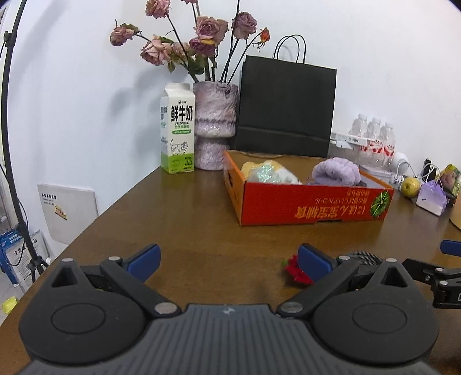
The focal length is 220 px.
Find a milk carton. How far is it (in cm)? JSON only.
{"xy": [178, 99], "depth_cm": 47.4}
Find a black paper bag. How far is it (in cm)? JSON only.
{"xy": [287, 100], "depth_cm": 50.7}
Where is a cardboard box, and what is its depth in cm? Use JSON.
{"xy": [258, 203], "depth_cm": 30.6}
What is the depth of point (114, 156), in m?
0.701
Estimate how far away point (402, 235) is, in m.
0.309
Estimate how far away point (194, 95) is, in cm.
49.7
